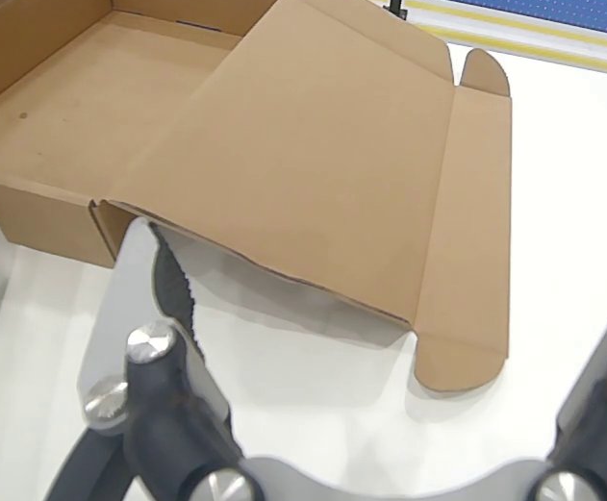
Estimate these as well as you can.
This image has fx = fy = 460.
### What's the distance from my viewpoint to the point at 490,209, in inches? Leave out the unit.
14.5

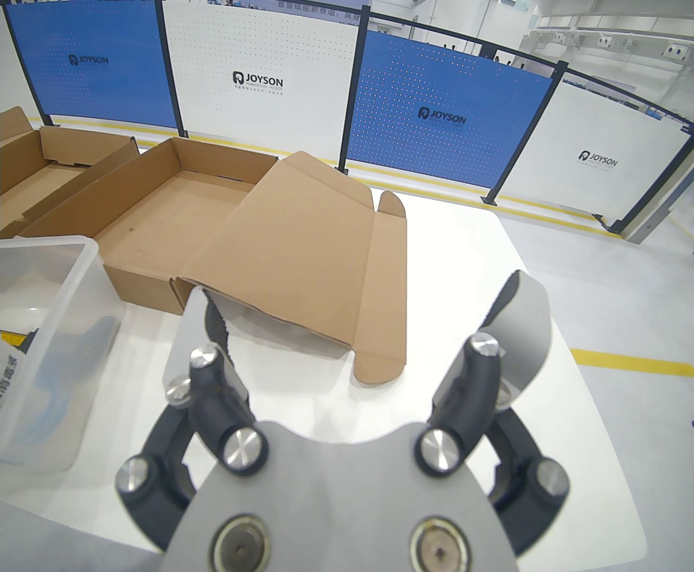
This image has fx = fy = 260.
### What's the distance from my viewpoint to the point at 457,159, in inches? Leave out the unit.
90.1

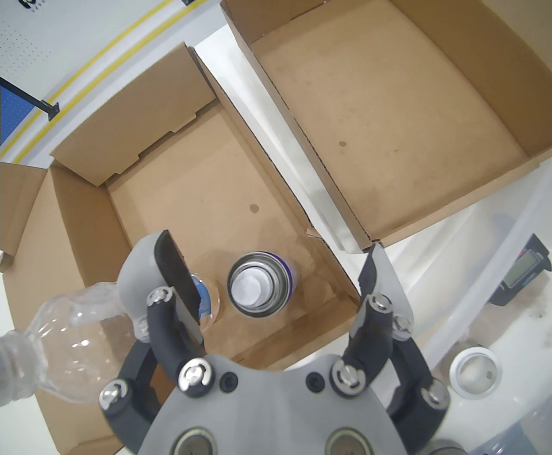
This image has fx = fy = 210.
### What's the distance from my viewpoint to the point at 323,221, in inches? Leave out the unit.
8.8

